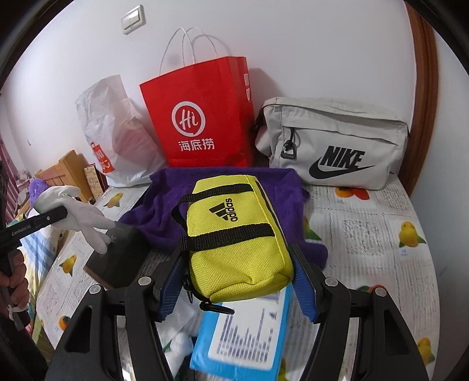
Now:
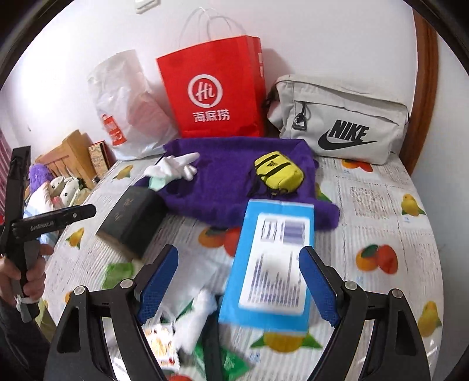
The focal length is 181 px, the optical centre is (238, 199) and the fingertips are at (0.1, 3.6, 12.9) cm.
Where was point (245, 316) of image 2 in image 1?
[214, 366]
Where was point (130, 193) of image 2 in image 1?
[115, 229]
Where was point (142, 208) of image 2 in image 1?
[125, 245]
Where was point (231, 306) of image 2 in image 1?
[201, 355]
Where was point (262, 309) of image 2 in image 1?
[230, 361]
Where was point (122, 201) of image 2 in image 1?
[107, 237]
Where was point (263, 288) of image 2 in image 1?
[232, 343]
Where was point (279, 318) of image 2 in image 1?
[248, 371]
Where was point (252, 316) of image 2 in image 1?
[221, 367]
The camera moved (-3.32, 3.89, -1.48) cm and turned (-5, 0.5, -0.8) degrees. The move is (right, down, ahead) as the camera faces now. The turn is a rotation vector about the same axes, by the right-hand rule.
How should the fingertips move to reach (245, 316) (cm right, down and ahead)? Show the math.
In image 1: (214, 366)
Lens distortion: too large to triangulate
Estimated depth ≈ 14.5 cm
Right of the camera ≈ 0.7 cm
Down from the camera ≈ 11.0 cm
Offset = (right, down, depth) − fingertips = (0.7, 11.0, 14.5) − (0.1, 3.6, 12.9) = (0.6, 7.4, 1.6) cm
If I closed now, would that point be between the fingertips? no
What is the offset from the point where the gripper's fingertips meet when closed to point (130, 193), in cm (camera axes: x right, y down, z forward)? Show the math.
In image 1: (115, 229)
Lens distortion: too large to triangulate
Estimated depth ≈ 28.4 cm
Right of the camera ≈ -19.3 cm
Down from the camera ≈ -1.1 cm
Offset = (right, down, depth) − fingertips = (-19.3, -1.1, 28.4) − (0.1, 3.6, 12.9) = (-19.4, -4.7, 15.5) cm
If I closed now, would that point be between the fingertips? no
